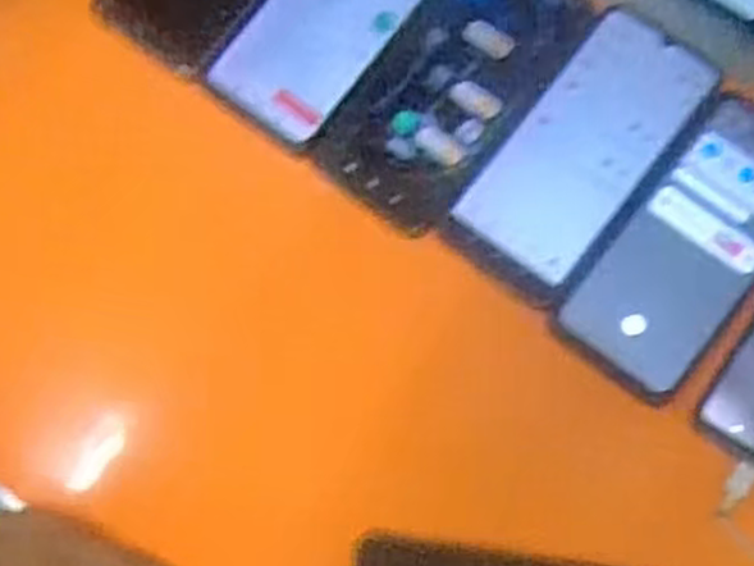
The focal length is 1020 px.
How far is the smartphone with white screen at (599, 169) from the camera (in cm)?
54.1
